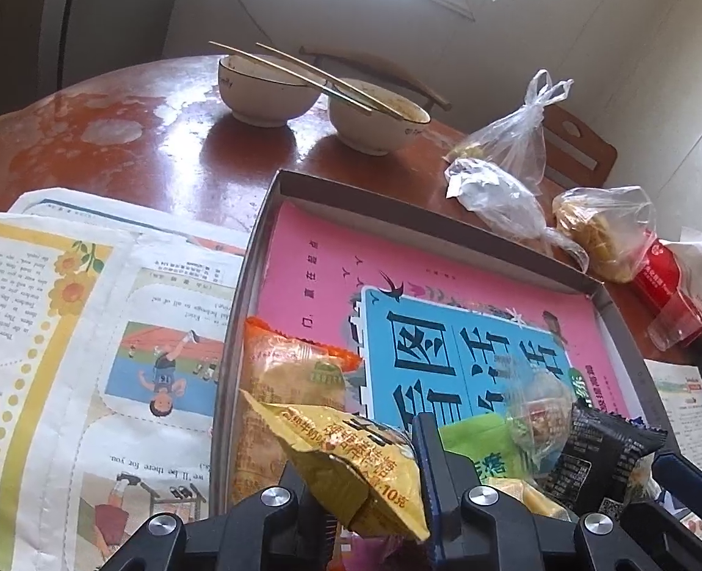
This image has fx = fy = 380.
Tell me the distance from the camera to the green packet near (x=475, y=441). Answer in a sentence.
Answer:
Looking through the camera, the green packet near (x=475, y=441) is about 16.5 cm away.
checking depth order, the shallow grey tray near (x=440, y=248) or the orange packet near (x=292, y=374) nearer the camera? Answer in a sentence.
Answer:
Comparing the shallow grey tray near (x=440, y=248) with the orange packet near (x=292, y=374), the nearer to the camera is the orange packet.
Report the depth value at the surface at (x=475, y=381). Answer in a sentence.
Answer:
The distance between the lens and the surface at (x=475, y=381) is 20.0 cm.
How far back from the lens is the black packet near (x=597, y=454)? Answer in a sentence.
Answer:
Seen from the camera, the black packet near (x=597, y=454) lies at a depth of 12.9 cm.
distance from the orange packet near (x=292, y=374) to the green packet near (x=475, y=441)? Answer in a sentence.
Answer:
The actual distance between the orange packet near (x=292, y=374) and the green packet near (x=475, y=441) is close to 9.7 cm.
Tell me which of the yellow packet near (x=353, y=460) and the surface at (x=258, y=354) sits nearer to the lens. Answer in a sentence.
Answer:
Of the yellow packet near (x=353, y=460) and the surface at (x=258, y=354), the shallower in depth is the yellow packet near (x=353, y=460).
